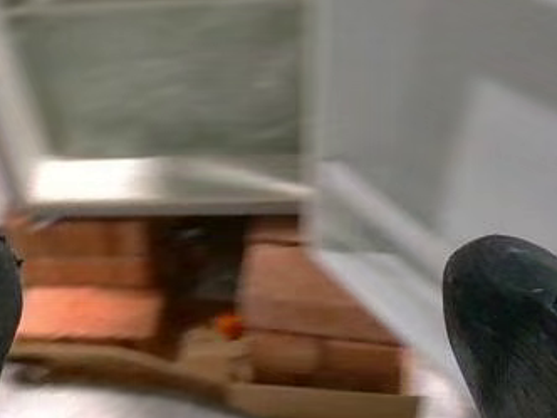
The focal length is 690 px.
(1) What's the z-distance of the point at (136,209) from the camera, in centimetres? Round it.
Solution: 83cm
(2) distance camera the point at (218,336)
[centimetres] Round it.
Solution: 92cm
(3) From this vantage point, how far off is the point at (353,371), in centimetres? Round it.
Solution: 82cm
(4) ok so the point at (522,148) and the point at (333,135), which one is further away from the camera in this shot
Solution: The point at (333,135)
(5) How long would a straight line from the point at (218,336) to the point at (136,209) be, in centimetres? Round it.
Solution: 22cm
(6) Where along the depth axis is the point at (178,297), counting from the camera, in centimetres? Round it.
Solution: 94cm
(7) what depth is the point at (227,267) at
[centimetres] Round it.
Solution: 98cm
